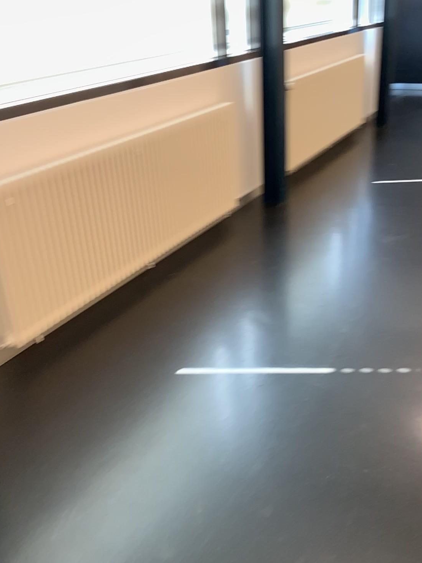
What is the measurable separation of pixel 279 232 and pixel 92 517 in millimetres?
2723

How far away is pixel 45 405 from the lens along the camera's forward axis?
8.51 ft

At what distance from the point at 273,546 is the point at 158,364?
1.16 m

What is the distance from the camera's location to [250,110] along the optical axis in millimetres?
4683

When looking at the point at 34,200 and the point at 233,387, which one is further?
the point at 34,200

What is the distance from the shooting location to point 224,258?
12.9 ft

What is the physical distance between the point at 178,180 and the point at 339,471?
231cm

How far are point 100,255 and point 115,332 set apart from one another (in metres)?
0.45

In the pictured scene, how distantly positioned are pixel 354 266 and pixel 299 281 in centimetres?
39

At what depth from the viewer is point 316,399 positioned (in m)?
2.51

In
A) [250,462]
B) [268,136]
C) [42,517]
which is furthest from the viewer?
[268,136]

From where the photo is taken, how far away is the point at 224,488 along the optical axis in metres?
2.09

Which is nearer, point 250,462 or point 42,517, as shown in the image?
point 42,517

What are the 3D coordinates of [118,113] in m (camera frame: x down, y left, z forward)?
(-0.93, 0.52, 3.46)

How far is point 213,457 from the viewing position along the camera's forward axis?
2.23 meters

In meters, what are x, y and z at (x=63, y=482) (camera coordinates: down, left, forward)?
(0.71, 0.52, 2.16)

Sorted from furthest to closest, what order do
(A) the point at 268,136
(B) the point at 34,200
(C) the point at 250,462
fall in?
1. (A) the point at 268,136
2. (B) the point at 34,200
3. (C) the point at 250,462

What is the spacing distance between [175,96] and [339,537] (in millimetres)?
2934

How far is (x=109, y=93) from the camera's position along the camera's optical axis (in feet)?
11.1

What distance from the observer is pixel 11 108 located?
9.33 ft

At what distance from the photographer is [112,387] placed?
2690 millimetres

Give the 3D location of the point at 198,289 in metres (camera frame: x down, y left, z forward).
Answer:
(0.05, 0.07, 3.53)
